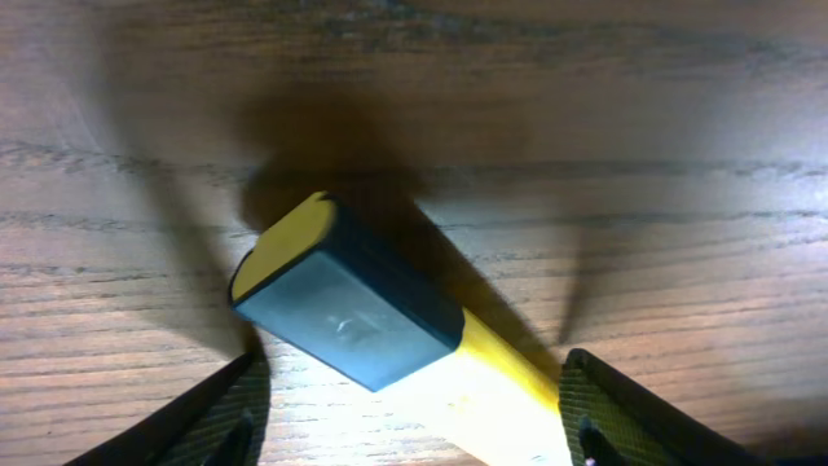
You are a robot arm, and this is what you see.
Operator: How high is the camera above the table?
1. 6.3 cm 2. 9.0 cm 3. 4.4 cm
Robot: 1. 6.3 cm
